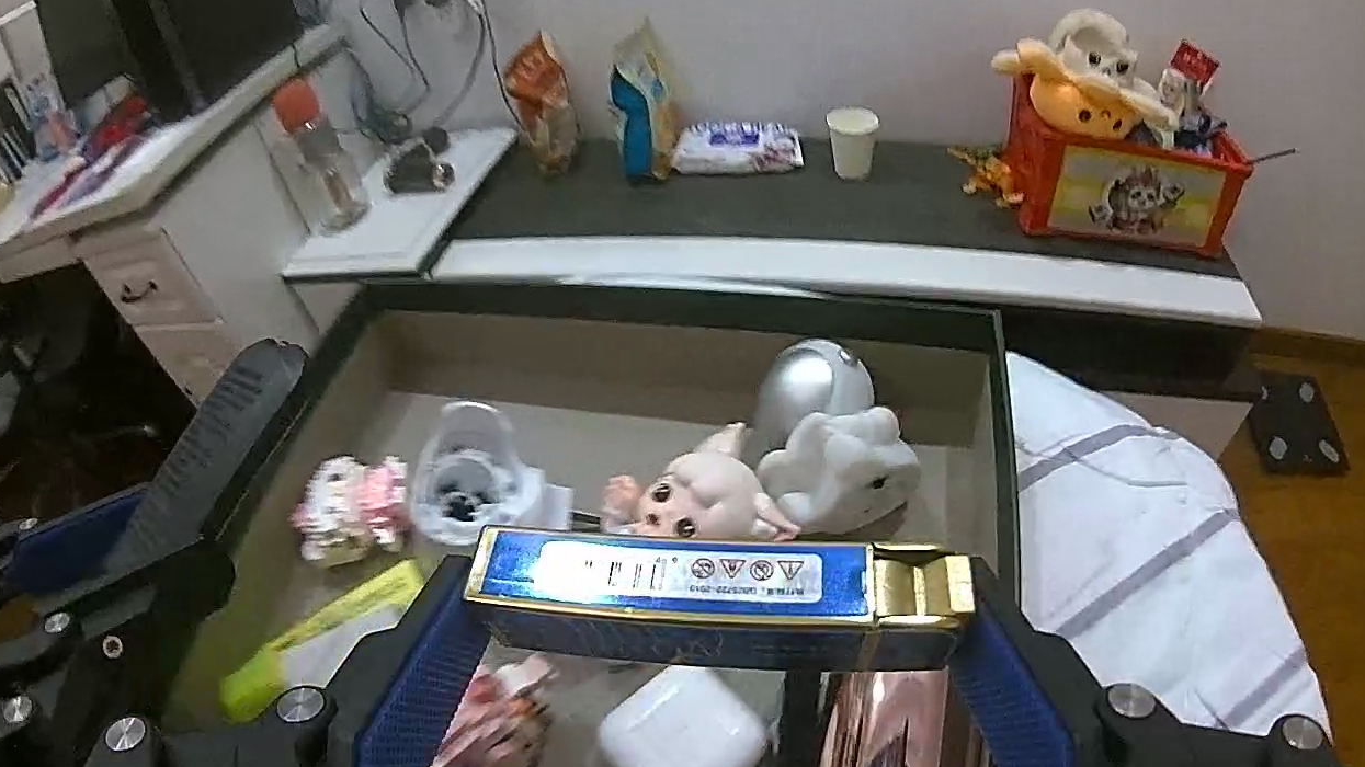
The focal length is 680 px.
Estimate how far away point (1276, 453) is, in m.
0.959
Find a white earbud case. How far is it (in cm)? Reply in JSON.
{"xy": [682, 742], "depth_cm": 17.8}
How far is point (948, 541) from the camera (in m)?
0.231
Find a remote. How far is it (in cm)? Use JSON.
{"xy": [219, 424], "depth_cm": 13.8}
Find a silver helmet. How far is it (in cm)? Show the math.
Position in the image: (817, 386)
Edge pixels: (755, 410), (862, 362)
Size in pixels = sqrt((862 - 755)^2 + (410 - 362)^2) = 117 px
Real size: about 4.1 cm
Distance from the camera = focal length * real size / size in pixels = 680 * 4.1 / 117 = 23.8 cm
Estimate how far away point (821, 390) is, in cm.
22.5
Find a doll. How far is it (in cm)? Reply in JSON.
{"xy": [702, 501], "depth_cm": 20.2}
